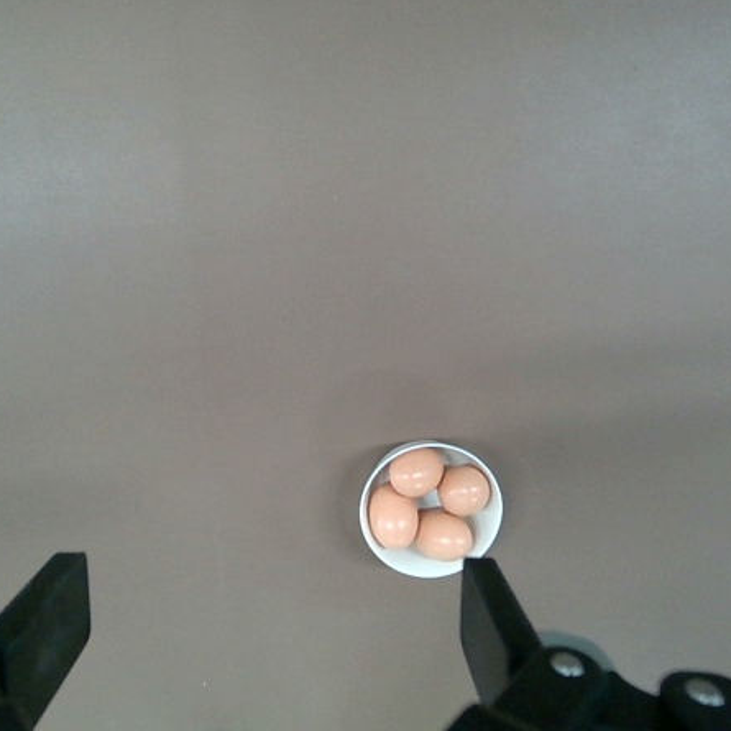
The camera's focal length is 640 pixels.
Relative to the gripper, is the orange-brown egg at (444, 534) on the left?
No
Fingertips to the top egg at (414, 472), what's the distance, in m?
Around 0.364 meters
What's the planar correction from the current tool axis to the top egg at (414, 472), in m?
Right by 0.089 meters, then down by 0.088 meters
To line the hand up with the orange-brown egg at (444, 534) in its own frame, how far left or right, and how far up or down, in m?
Right by 0.114 meters, then down by 0.142 meters
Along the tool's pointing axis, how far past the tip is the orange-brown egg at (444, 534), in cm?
Around 34.3 centimeters
